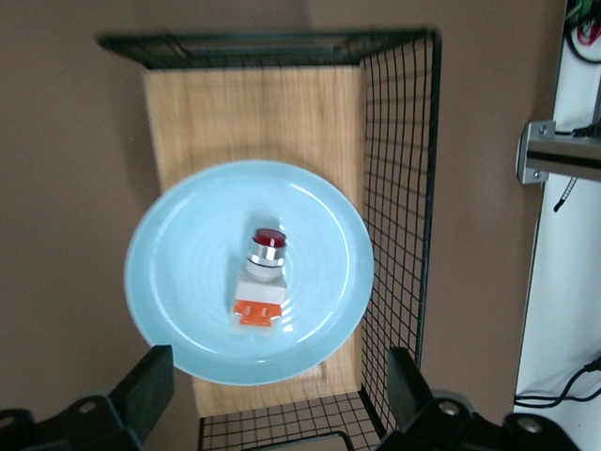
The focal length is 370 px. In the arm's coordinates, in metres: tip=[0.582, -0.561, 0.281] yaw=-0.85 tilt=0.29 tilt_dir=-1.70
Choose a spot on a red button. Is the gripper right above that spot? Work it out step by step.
Red button: at (268, 237)
Where the gripper would land: (260, 275)
Gap right in the image ≈ 0.007 m
Gap up in the image ≈ 0.026 m
Image right, in the arm's axes = (cos(yaw), sin(yaw)) = (cos(-0.85), sin(-0.85)) = (0.660, -0.751)
Image up, in the arm's axes = (-sin(yaw), cos(yaw)) = (0.751, 0.660)
Move = gap right × image right + gap up × image up = 0.007 × (0.660, -0.751) + 0.026 × (0.751, 0.660) = (0.024, 0.012) m
Goal = tip + move = (0.582, -0.561) + (0.024, 0.012) = (0.606, -0.549) m
Distance to move = √(0.024² + 0.012²) = 0.027 m
Lined up (within 0.02 m)? 0.027 ≥ 0.02, so no
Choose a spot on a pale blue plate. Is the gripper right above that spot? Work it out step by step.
Pale blue plate: at (186, 254)
Where the gripper would land: (260, 275)
Gap right in the image ≈ -0.052 m
Gap up in the image ≈ 0.010 m
Image right, in the arm's axes = (cos(yaw), sin(yaw)) = (cos(-0.85), sin(-0.85)) = (0.660, -0.751)
Image up, in the arm's axes = (-sin(yaw), cos(yaw)) = (0.751, 0.660)
Move = gap right × image right + gap up × image up = -0.052 × (0.660, -0.751) + 0.010 × (0.751, 0.660) = (-0.027, 0.046) m
Goal = tip + move = (0.582, -0.561) + (-0.027, 0.046) = (0.555, -0.515) m
Distance to move = √((-0.027)² + 0.046²) = 0.053 m
Lined up (within 0.02 m)? 0.053 ≥ 0.02, so no
